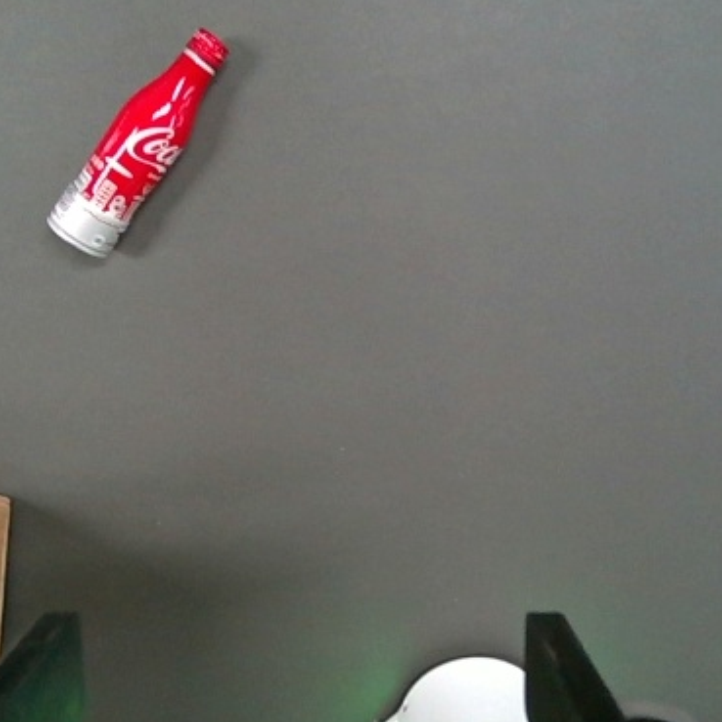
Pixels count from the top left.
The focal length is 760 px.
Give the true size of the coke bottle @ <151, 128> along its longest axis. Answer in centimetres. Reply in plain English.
The longest visible dimension of the coke bottle @ <151, 128> is 18.6 centimeters.
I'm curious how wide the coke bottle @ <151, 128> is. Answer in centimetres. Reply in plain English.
Width-wise, the coke bottle @ <151, 128> comes in at 5.1 centimeters.
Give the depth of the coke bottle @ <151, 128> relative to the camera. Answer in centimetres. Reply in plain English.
The camera is separated from the coke bottle @ <151, 128> by 54.9 centimeters.
